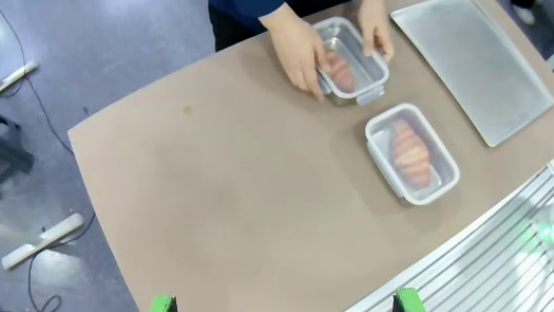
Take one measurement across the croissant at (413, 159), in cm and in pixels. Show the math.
Real span ~ 13.0 cm
Endpoints: (393, 129), (429, 182)
Apparent span = sqrt((429 - 393)**2 + (182 - 129)**2) = 64 px
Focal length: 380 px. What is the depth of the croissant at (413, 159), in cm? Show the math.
Depth = focal length * real span / apparent span = 380 * 13.0 / 64 = 77.2 cm
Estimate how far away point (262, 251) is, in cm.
69.7
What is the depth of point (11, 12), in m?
1.853
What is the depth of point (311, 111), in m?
0.778
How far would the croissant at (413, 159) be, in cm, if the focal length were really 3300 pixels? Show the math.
Depth = focal length * real span / apparent span = 3300 * 13.0 / 64 = 670.3 cm
